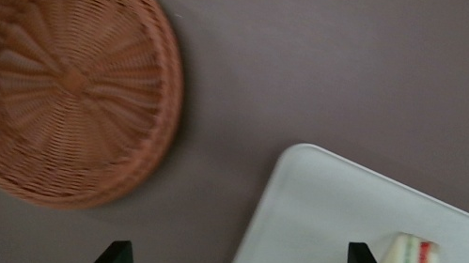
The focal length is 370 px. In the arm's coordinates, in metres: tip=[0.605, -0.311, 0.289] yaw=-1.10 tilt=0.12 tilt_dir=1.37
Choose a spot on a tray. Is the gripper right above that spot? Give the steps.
Tray: pixel (324, 248)
Spot straight below the gripper: (281, 152)
Offset right in the image ≈ 0.052 m
Offset up in the image ≈ -0.121 m
Image right, in the arm's axes = (cos(yaw), sin(yaw)) = (cos(-1.10), sin(-1.10)) = (0.454, -0.891)
Image up, in the arm's axes = (-sin(yaw), cos(yaw)) = (0.891, 0.454)
Move = offset right · image right + offset up · image up = 0.052 · (0.454, -0.891) + (-0.121) · (0.891, 0.454) = (-0.084, -0.101) m
New position = tip + move = (0.605, -0.311) + (-0.084, -0.101) = (0.521, -0.412) m
Distance to move = √((-0.084)² + (-0.101)²) = 0.131 m
Lined up (within 0.02 m)? 0.131 ≥ 0.02, so no
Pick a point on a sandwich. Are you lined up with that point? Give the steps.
Sandwich: pixel (414, 261)
Spot straight below the gripper: (281, 152)
Offset right in the image ≈ 0.157 m
Offset up in the image ≈ -0.133 m
Image right, in the arm's axes = (cos(yaw), sin(yaw)) = (cos(-1.10), sin(-1.10)) = (0.454, -0.891)
Image up, in the arm's axes = (-sin(yaw), cos(yaw)) = (0.891, 0.454)
Move = offset right · image right + offset up · image up = 0.157 · (0.454, -0.891) + (-0.133) · (0.891, 0.454) = (-0.047, -0.200) m
New position = tip + move = (0.605, -0.311) + (-0.047, -0.200) = (0.558, -0.511) m
Distance to move = √((-0.047)² + (-0.200)²) = 0.205 m
Lined up (within 0.02 m)? 0.205 ≥ 0.02, so no
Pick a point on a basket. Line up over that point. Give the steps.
Basket: pixel (70, 78)
Spot straight below the gripper: (281, 152)
Offset right in the image ≈ -0.257 m
Offset up in the image ≈ 0.094 m
Image right, in the arm's axes = (cos(yaw), sin(yaw)) = (cos(-1.10), sin(-1.10)) = (0.454, -0.891)
Image up, in the arm's axes = (-sin(yaw), cos(yaw)) = (0.891, 0.454)
Move = offset right · image right + offset up · image up = -0.257 · (0.454, -0.891) + 0.094 · (0.891, 0.454) = (-0.033, 0.272) m
New position = tip + move = (0.605, -0.311) + (-0.033, 0.272) = (0.572, -0.039) m
Distance to move = √((-0.033)² + 0.272²) = 0.274 m
Lined up to begin with (within 0.02 m)? 0.274 ≥ 0.02, so no
